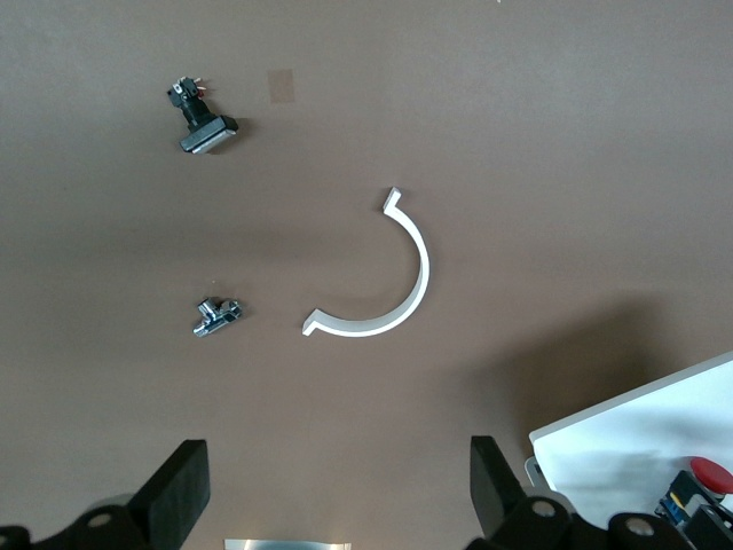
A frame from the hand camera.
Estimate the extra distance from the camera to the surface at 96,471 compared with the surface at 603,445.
19.7 centimetres, approximately.
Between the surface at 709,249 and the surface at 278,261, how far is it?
48.7 centimetres or so.
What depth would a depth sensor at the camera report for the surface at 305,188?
Looks like 46.4 centimetres.
